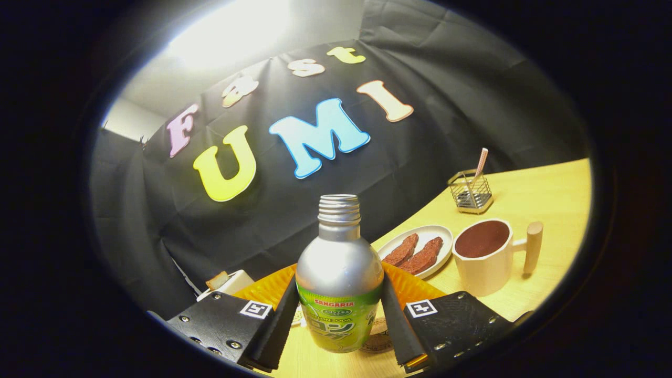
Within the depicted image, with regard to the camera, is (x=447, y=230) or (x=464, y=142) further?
(x=464, y=142)

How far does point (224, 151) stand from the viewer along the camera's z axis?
1.892ft

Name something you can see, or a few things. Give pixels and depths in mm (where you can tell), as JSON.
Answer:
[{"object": "bench", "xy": [530, 194]}, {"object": "bottle", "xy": [339, 279], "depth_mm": 90}, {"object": "wire holder", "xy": [470, 193]}, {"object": "orange plate", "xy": [268, 291], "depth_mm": 88}, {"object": "white dish", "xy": [439, 233], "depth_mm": 354}, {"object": "cup", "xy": [485, 258]}]

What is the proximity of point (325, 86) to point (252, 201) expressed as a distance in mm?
651

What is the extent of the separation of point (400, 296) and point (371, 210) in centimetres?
53.3

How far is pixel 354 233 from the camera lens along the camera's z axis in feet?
0.344

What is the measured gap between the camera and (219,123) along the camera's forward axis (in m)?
0.580

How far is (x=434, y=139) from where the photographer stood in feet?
2.167

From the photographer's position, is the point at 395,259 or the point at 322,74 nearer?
the point at 395,259

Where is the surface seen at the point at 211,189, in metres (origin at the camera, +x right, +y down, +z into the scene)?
(-0.531, -0.028, 0.561)

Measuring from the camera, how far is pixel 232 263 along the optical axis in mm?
557

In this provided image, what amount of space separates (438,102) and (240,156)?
39.41 inches

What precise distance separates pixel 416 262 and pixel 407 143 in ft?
1.771

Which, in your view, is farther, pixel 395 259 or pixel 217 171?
pixel 217 171

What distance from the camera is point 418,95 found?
68.0cm

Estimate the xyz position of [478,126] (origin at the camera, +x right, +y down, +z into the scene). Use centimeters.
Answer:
(67.8, -39.2, 57.9)

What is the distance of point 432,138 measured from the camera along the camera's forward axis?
2.162 ft

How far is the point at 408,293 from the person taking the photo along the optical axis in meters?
0.085
